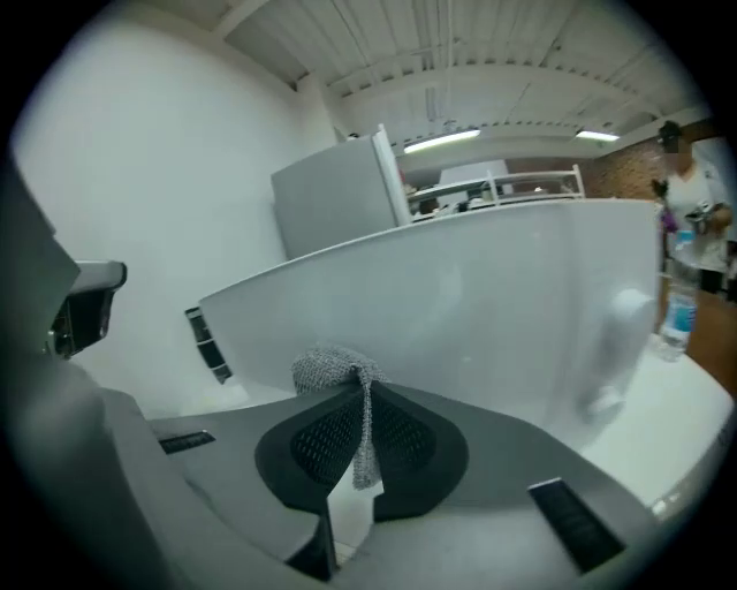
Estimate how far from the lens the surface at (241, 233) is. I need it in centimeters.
It's about 67.4 centimeters away.
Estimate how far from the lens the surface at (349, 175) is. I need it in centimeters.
It's about 65.4 centimeters away.
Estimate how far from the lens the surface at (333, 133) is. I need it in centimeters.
It's about 114.0 centimeters away.
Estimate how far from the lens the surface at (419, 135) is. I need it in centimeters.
It's about 249.9 centimeters away.
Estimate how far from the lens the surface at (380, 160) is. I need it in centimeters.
It's about 61.2 centimeters away.
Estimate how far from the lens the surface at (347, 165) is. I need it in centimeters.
It's about 64.3 centimeters away.
